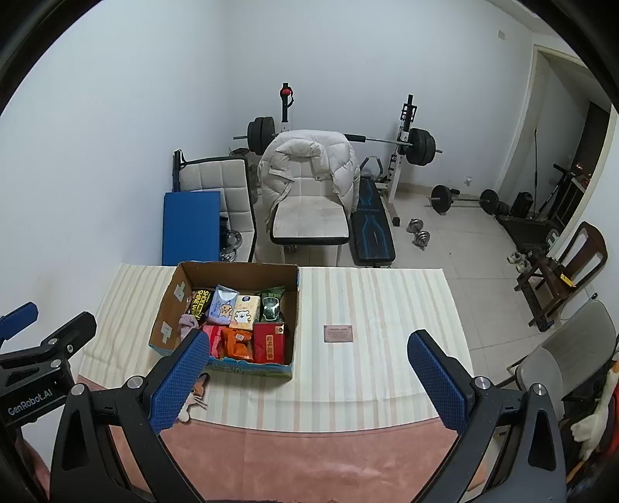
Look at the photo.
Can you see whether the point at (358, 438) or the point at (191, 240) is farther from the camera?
The point at (191, 240).
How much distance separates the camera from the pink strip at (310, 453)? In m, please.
0.377 m.
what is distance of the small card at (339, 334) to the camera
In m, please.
0.569 m.
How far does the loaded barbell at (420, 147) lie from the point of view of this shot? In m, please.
1.515 m.
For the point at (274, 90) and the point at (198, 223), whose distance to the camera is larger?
The point at (274, 90).
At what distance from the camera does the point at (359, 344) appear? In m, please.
0.549 m.
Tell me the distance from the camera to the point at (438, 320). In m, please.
0.584 m.
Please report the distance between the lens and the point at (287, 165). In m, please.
1.302 m.
